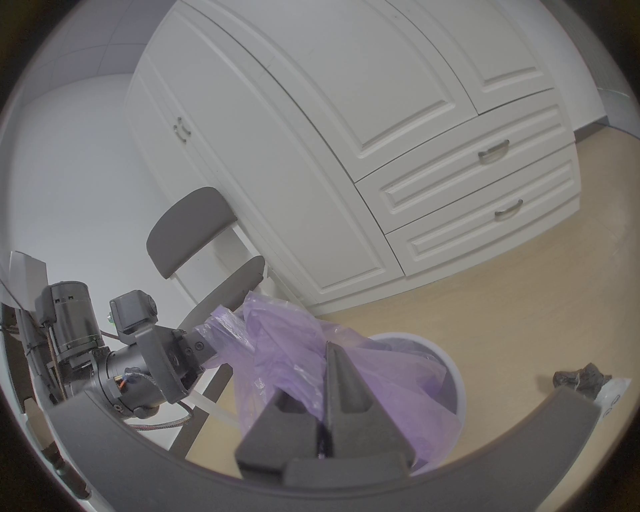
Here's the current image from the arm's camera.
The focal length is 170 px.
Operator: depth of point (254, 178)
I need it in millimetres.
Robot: About 536 millimetres.
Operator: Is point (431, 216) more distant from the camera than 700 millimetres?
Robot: No.
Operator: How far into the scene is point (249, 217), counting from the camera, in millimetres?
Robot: About 628 millimetres.
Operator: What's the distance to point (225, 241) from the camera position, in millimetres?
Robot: About 732 millimetres.
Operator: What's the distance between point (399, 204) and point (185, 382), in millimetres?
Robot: About 547 millimetres.
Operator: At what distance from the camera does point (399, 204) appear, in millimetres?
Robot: About 455 millimetres.
